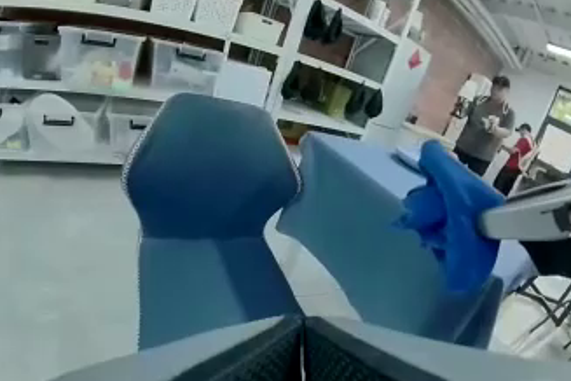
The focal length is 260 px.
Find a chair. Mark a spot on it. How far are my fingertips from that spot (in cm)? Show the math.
Where the fingertips would meet: pixel (318, 311), depth: about 11.0 cm
Chair: pixel (199, 217), depth: about 72.7 cm
Ahead = object depth - fingertip depth = 72.7 - 11.0 = 61.7 cm
Right of the fingertips: about -29.5 cm
Down from the fingertips: about 2.5 cm
Straight-line distance = sqrt(ahead^2 + right^2 + down^2) = sqrt(61.7^2 + (-29.5)^2 + 2.5^2) = 68.4 cm
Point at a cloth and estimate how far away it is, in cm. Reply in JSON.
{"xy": [454, 214], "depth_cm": 22.0}
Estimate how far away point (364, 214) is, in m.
0.61
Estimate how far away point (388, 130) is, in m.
2.93
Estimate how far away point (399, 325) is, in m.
0.49
